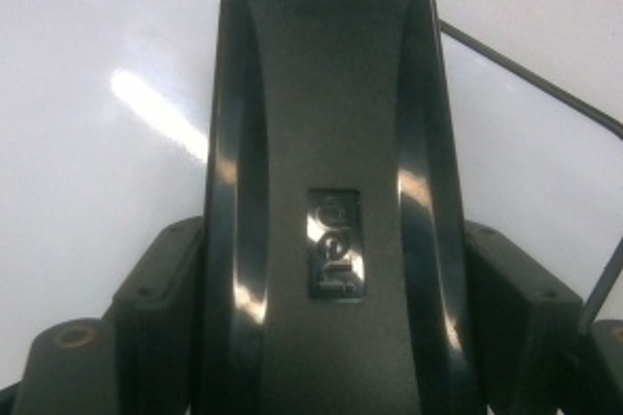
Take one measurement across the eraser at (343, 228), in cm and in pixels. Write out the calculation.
Physical size: about 4.3 cm
Edge pixels: (206, 228), (460, 228)
Size in pixels = 460 - 206 = 254 px
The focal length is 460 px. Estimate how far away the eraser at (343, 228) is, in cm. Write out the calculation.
Distance from the camera = focal length * physical size / size in pixels = 460 * 4.3 / 254 = 7.8 cm
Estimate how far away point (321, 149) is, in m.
0.08
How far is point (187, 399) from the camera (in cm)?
7.5
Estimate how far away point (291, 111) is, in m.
0.08
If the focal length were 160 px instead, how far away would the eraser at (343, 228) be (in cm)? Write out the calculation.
Distance from the camera = focal length * physical size / size in pixels = 160 * 4.3 / 254 = 2.7 cm
